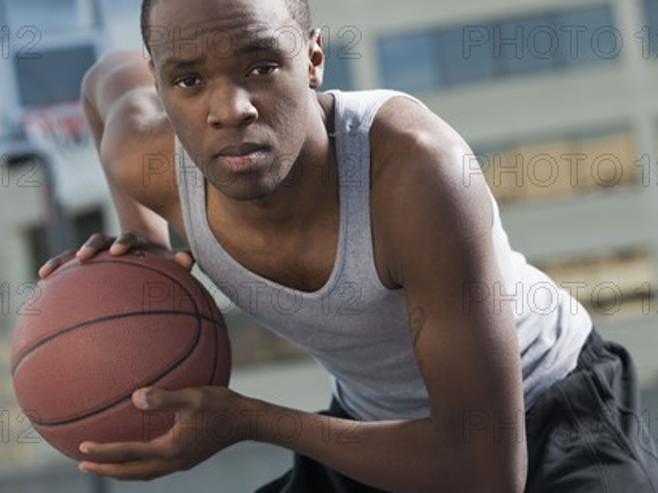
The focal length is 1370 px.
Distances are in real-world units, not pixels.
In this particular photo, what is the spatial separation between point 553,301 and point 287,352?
64.0 ft

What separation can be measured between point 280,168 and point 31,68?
20.7 feet

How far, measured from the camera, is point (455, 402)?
2049 millimetres

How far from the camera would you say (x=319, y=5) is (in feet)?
71.8

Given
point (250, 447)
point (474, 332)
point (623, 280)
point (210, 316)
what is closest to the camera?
point (474, 332)

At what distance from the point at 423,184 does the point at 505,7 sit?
20570 mm

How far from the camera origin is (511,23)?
22.3 meters

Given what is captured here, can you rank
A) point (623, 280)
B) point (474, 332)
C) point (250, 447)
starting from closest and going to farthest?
point (474, 332) → point (250, 447) → point (623, 280)

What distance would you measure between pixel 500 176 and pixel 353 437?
19594mm

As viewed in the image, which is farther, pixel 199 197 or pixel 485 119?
pixel 485 119

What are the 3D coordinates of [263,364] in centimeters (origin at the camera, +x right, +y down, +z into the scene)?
(-103, 185, 2159)

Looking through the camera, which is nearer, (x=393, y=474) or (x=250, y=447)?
(x=393, y=474)

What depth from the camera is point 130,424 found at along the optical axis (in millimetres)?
2203

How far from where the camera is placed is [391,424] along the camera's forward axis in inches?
86.0

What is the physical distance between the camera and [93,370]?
7.50ft

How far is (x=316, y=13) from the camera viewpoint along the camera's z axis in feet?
71.6

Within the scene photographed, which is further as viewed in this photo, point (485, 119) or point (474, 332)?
point (485, 119)

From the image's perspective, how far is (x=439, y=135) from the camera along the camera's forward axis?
2105 mm

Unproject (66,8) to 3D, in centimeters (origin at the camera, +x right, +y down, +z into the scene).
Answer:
(-157, -142, 813)

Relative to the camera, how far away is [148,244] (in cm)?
254

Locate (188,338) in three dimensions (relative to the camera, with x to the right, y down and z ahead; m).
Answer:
(-0.24, 0.16, 2.33)

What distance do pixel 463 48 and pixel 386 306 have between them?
19910 millimetres

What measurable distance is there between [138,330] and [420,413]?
521 mm
